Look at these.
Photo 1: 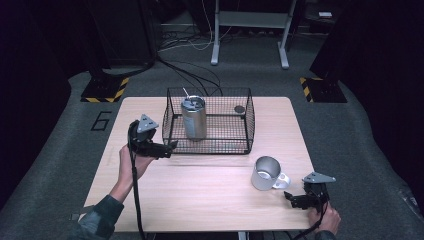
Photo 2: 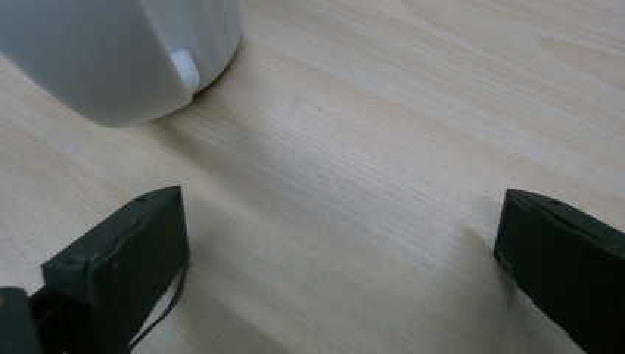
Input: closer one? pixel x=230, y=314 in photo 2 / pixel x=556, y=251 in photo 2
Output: That would be pixel x=556, y=251 in photo 2.
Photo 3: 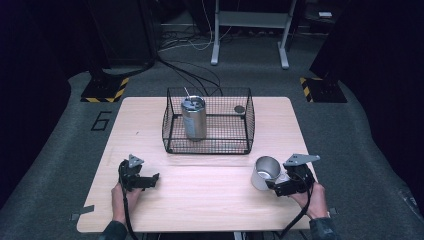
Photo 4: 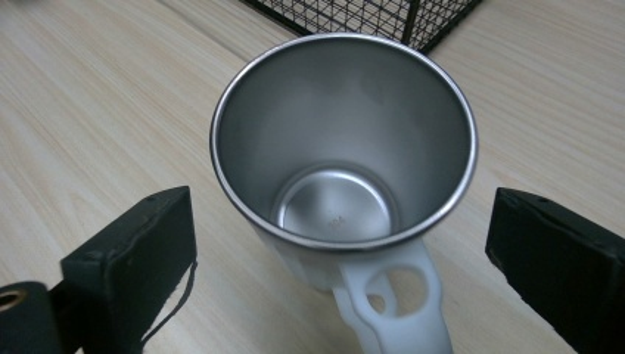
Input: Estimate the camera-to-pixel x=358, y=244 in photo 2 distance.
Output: Close to 0.099m.
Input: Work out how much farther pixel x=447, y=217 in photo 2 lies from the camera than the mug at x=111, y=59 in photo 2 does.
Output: 0.053m farther.
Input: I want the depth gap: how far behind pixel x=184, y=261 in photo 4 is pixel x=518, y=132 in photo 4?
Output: 0.140m more distance.
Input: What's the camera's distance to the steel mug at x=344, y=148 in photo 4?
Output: I'd say 0.150m.
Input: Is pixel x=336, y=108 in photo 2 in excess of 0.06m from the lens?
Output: yes
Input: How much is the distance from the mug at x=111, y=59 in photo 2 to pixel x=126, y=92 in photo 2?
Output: Around 0.008m, point to point.
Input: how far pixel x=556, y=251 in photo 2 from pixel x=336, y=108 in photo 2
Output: About 0.081m apart.
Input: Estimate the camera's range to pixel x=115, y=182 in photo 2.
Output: Estimated at 0.107m.
